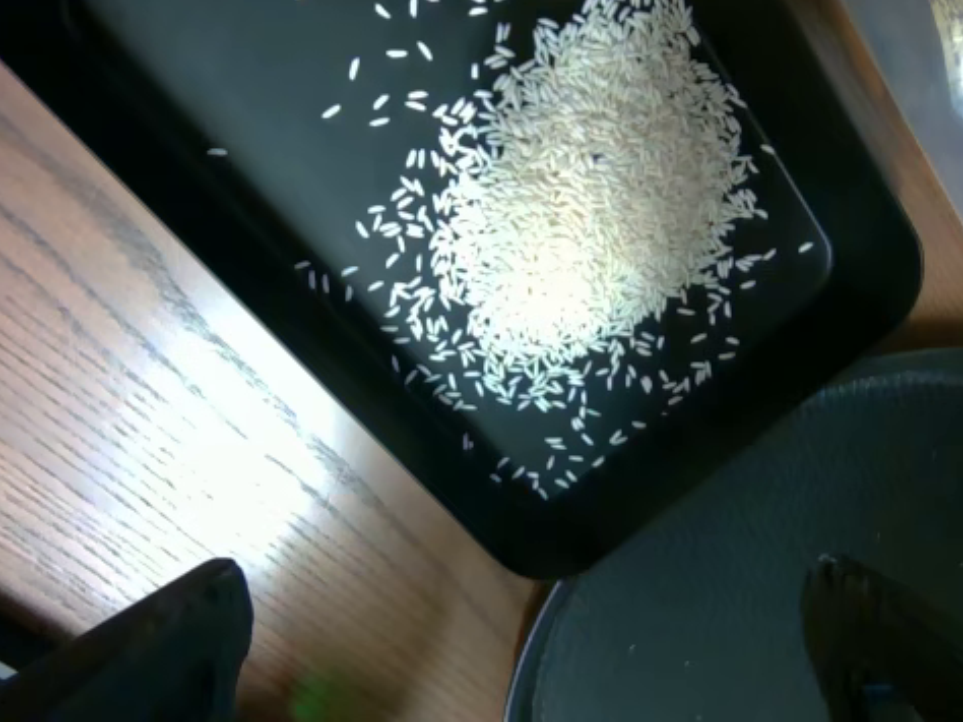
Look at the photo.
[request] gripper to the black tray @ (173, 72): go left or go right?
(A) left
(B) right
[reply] A
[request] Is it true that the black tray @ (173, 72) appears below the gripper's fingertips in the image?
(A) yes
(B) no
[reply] B
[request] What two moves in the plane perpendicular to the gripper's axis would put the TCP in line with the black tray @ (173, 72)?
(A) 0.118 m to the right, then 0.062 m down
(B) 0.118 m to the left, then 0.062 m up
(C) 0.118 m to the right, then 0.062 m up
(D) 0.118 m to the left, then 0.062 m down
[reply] B
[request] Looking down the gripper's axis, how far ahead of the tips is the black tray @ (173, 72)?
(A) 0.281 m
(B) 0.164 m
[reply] B
